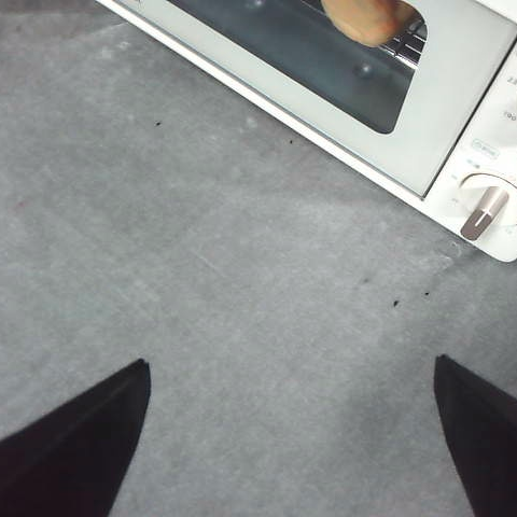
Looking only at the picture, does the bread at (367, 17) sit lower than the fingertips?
No.
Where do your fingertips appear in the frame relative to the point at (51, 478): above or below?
The fingertips appear above the point at (51, 478) in the frame.
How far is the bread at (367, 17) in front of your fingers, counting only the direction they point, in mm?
Something like 178mm.
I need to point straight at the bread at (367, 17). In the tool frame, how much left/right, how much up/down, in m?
Move the gripper 0.039m right and 0.096m up.
